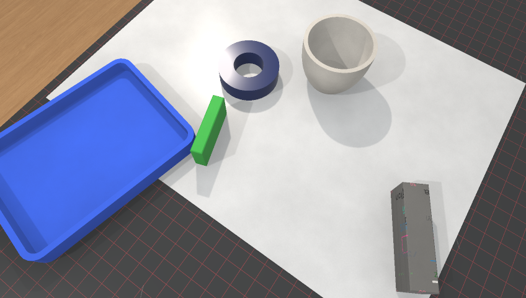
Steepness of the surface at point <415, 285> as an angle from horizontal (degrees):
0
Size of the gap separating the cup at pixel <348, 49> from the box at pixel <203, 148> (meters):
0.09
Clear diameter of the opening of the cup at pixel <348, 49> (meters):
0.06
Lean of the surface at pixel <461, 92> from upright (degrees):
90
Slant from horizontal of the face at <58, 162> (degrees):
0
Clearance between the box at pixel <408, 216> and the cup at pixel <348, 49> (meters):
0.11
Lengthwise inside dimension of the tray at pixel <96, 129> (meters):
0.17
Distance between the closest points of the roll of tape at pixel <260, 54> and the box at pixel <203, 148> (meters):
0.02
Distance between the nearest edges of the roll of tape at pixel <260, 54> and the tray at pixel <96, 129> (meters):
0.06
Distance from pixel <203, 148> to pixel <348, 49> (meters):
0.19
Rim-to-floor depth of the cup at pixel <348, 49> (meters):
0.05
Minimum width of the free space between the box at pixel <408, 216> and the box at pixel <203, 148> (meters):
0.18
